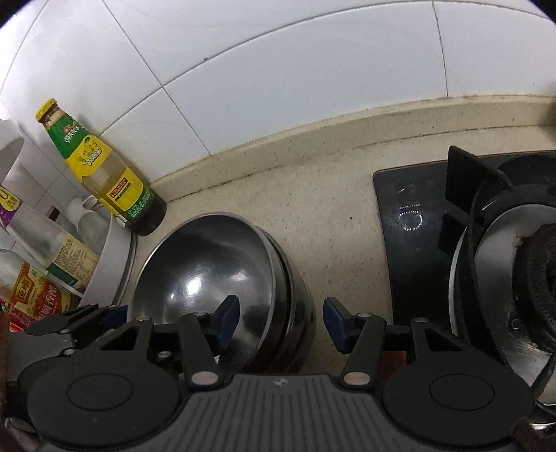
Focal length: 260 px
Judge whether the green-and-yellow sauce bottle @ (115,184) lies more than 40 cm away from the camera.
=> no
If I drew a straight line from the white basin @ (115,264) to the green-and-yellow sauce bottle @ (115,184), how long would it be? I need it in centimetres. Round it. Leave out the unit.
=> 11
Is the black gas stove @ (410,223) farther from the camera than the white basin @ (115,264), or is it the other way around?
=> white basin
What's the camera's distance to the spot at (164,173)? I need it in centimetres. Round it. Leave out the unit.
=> 37
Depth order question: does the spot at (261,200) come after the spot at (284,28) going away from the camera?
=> yes
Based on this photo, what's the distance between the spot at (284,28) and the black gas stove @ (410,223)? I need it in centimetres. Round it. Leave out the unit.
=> 23
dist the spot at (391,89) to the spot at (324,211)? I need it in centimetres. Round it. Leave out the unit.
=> 17
